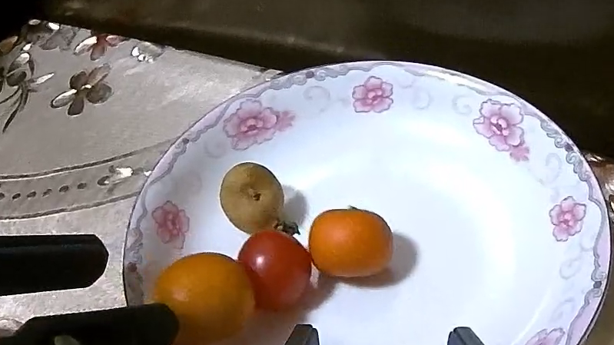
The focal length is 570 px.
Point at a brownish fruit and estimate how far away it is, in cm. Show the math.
Location: (251, 197)
Edges: (219, 204), (282, 189)
Apparent size = √((282 − 219)² + (204 − 189)²) = 65 px
Real size ≈ 2.6 cm
Distance = focal length × real size ÷ apparent size = 570 × 2.6 ÷ 65 = 22.8 cm
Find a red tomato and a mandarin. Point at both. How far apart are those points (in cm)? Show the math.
Red tomato: pixel (276, 268), depth ≈ 19.5 cm
Mandarin: pixel (351, 243), depth ≈ 20.0 cm
Gap across the image ≈ 2.8 cm
Depth gap = 20.0 − 19.5 = 0.5 cm
Distance = √(gap across the image² + depth gap²) = √(2.8² + 0.5²) = 2.8 cm
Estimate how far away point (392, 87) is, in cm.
26.2
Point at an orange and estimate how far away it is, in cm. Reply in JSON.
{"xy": [203, 296], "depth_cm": 17.1}
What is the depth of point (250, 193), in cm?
21.8
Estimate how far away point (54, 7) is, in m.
0.350
